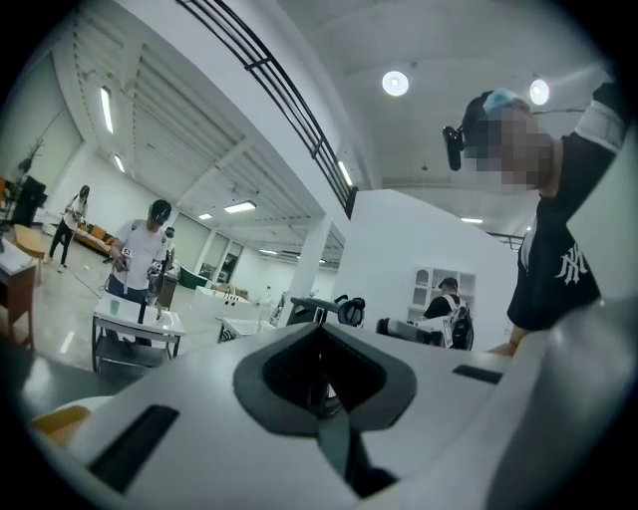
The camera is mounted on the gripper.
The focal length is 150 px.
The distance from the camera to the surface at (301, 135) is 1.78 meters.
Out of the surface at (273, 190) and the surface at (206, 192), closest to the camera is the surface at (273, 190).
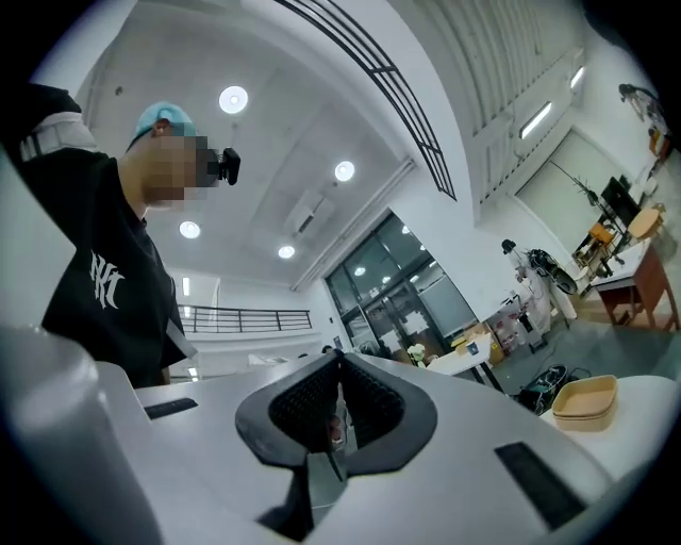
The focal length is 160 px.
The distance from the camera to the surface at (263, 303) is 5.10 meters.
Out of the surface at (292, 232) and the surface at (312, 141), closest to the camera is the surface at (312, 141).
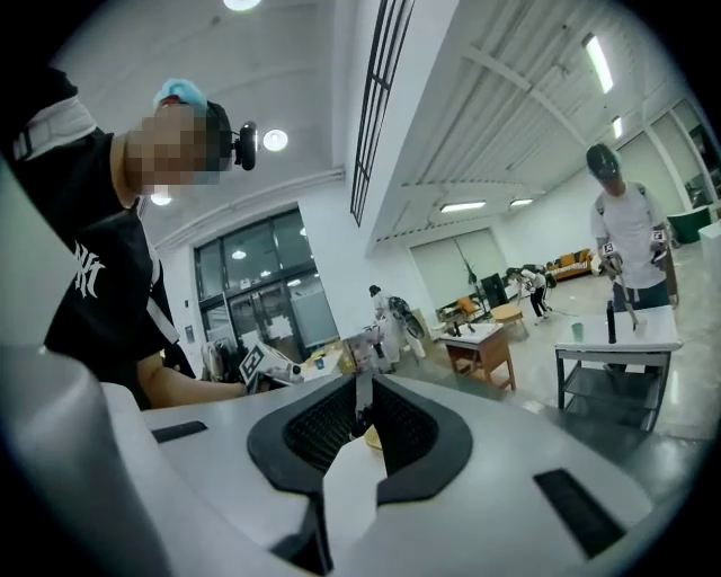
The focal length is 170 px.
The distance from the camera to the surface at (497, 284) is 3.99 meters.
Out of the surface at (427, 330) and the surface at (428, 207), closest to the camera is the surface at (428, 207).
